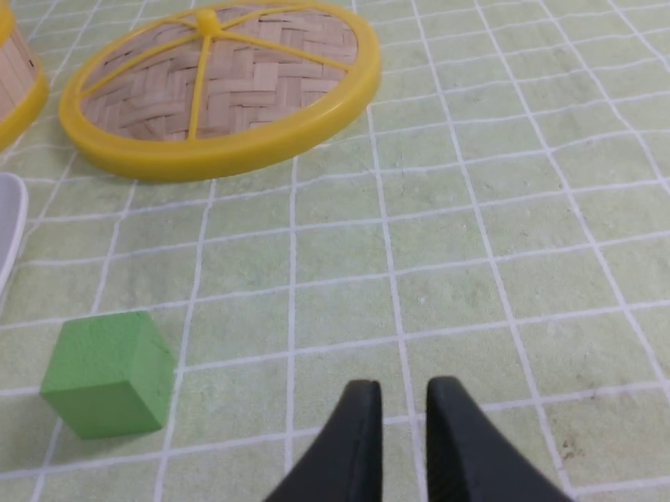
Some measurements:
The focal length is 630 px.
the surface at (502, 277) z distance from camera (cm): 29.1
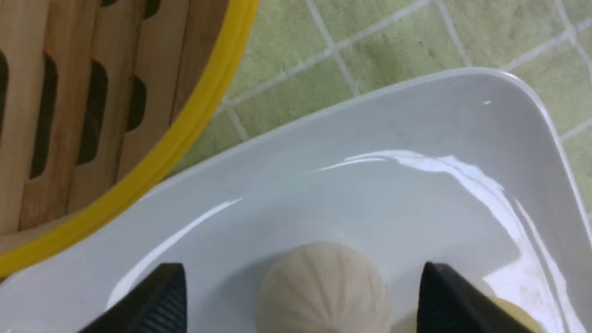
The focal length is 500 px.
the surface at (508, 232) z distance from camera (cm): 22.4
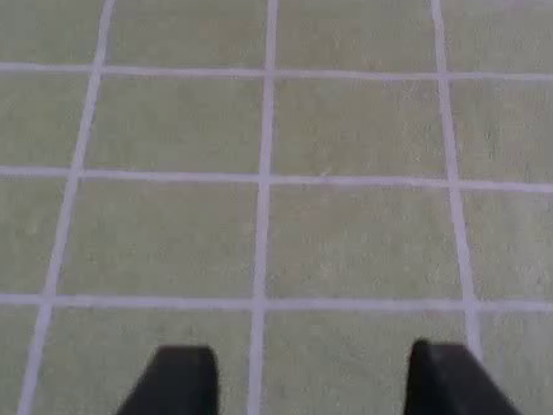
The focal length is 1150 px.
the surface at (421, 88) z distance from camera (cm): 32.0
